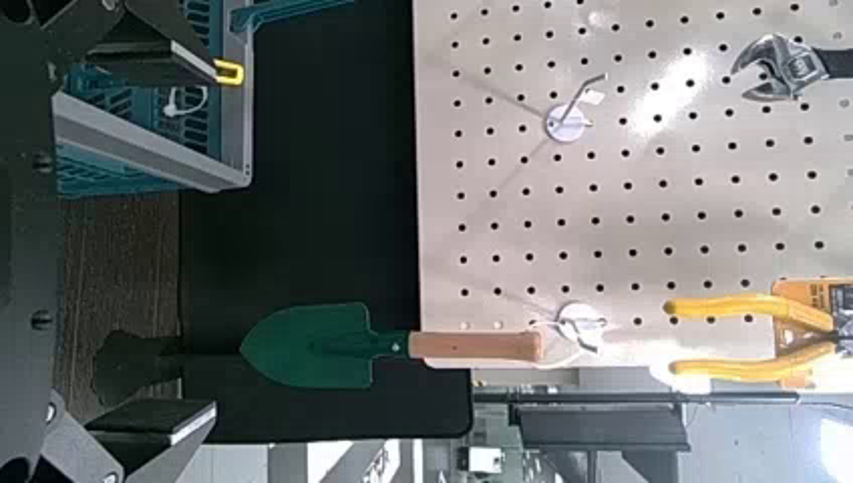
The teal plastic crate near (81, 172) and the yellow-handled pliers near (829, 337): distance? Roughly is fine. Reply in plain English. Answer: Around 48 cm, point to point.
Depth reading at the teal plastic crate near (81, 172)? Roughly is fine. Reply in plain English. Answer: That's 27 cm.
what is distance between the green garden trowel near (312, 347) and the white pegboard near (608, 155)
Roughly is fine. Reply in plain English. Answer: About 29 cm, straight-line.
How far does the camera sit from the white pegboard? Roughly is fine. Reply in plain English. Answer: 38 cm or so.
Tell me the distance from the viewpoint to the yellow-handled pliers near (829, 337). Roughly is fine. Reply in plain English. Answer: The depth is 27 cm.
